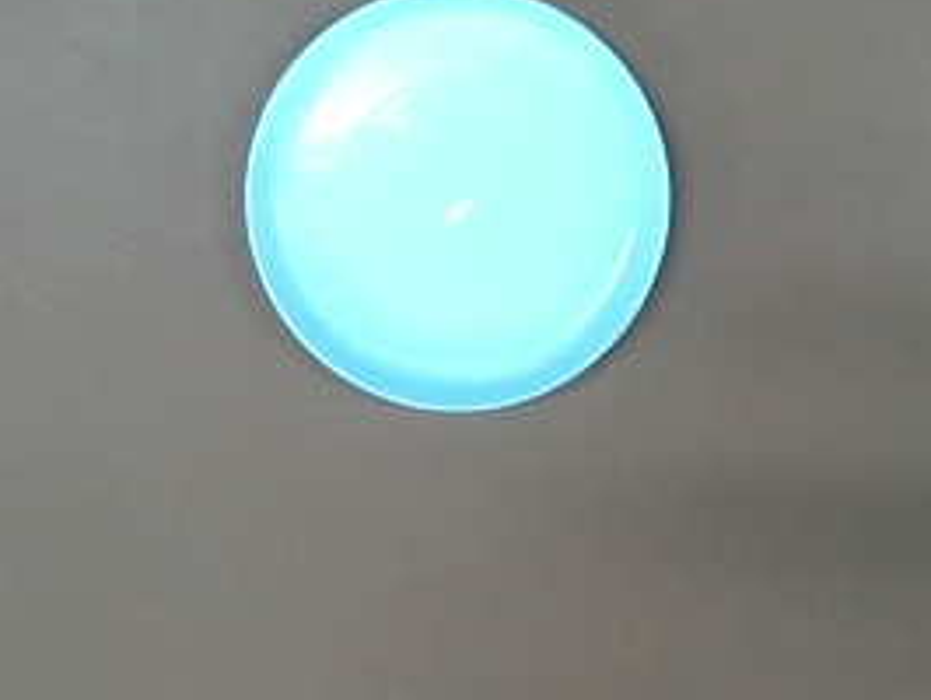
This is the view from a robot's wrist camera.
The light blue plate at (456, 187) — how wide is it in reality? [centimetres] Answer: approx. 18.6 cm
